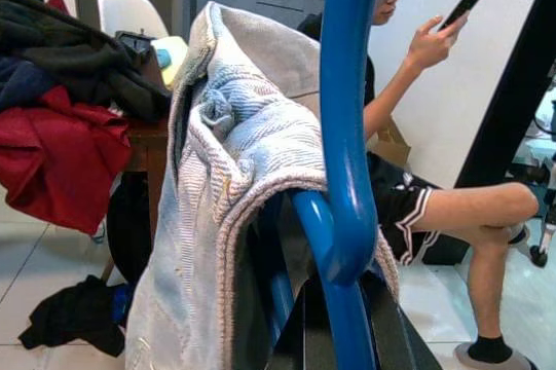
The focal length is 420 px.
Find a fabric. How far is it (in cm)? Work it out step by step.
Position in the image: (57, 152)
Edges: (36, 217), (63, 87)
Size in the image = √((63 - 36)² + (217 - 87)²) = 133 px
True size ≈ 22.2 cm
Distance from the camera = focal length · true size / size in the image = 420 · 22.2 / 133 = 70.1 cm
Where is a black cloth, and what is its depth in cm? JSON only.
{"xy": [52, 317], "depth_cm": 114.7}
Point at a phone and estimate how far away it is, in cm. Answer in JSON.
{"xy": [459, 12], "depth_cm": 92.1}
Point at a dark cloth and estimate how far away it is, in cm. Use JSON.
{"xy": [19, 26], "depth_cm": 66.7}
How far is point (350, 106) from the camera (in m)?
0.064
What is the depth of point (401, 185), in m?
1.073
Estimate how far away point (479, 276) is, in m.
1.154
